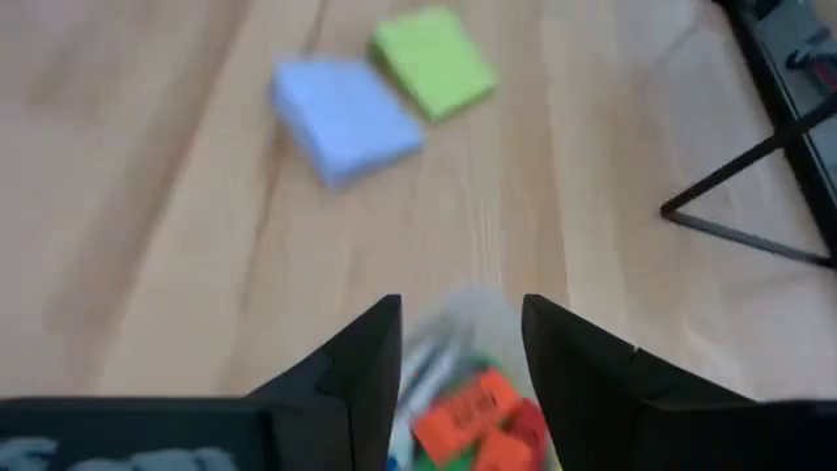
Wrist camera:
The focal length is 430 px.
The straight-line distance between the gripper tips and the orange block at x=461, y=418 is 9.9 cm.
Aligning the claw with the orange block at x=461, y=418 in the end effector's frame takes 0.7 cm to the right and 8.4 cm down.
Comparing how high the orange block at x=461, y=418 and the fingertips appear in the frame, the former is lower.
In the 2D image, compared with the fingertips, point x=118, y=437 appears lower.
